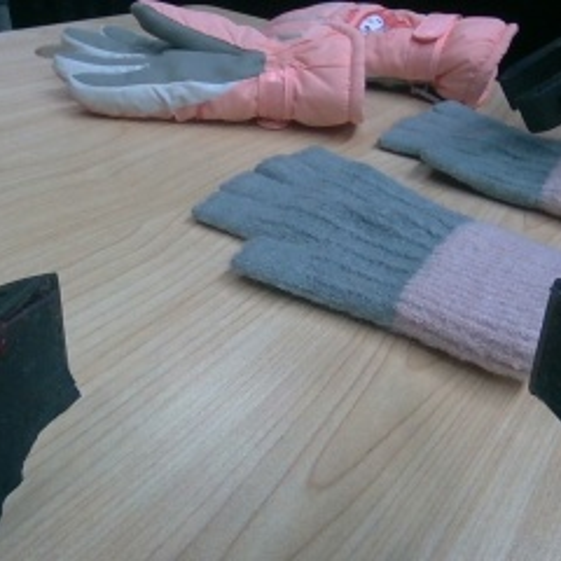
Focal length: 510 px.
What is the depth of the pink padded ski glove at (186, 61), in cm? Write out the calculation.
Real size: about 20.2 cm
Opposite edges: (59, 53), (363, 74)
Apparent size = sqrt((363 - 59)^2 + (74 - 53)^2) = 305 px
Distance = focal length * real size / apparent size = 510 * 20.2 / 305 = 33.8 cm
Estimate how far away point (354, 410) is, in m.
0.158
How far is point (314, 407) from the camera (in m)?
0.157
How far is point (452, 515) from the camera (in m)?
0.133
